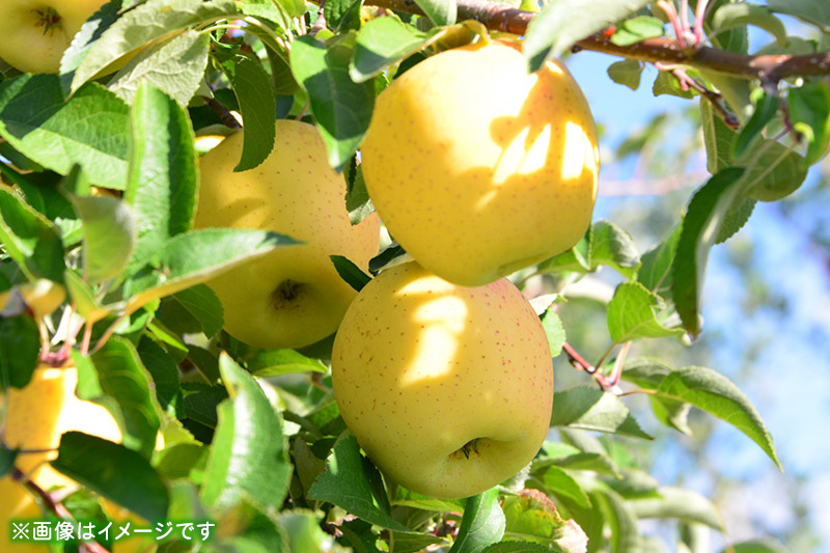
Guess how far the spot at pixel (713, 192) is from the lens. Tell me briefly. Its depth is about 44.3 cm.
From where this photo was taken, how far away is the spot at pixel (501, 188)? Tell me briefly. 44.8 cm, roughly.
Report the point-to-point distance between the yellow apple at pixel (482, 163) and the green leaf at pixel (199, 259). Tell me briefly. It comes to 10.8 cm.
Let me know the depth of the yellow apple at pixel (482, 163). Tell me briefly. Estimated at 44.7 cm.
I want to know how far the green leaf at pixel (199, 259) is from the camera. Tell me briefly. It's roughly 41.8 cm from the lens.
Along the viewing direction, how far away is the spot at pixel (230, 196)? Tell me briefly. 54.5 cm from the camera.
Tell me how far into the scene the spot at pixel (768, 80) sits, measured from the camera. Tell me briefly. Around 44.4 cm.
